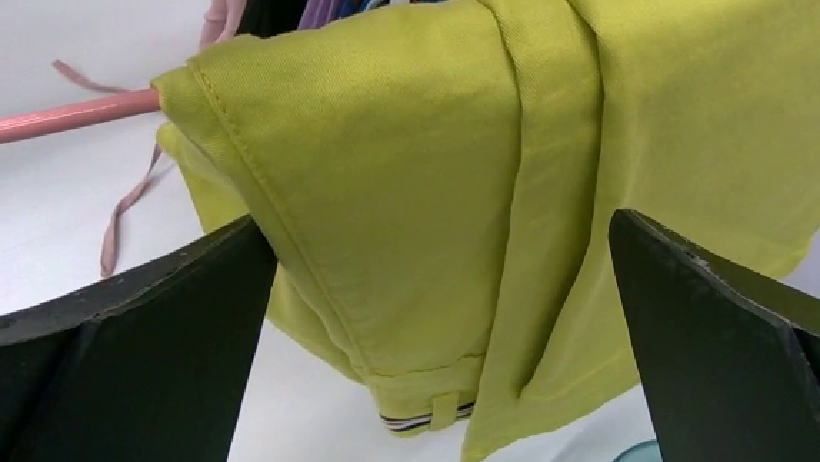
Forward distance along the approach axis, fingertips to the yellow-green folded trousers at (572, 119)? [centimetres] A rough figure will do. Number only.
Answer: 2
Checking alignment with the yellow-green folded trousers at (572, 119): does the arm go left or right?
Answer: right
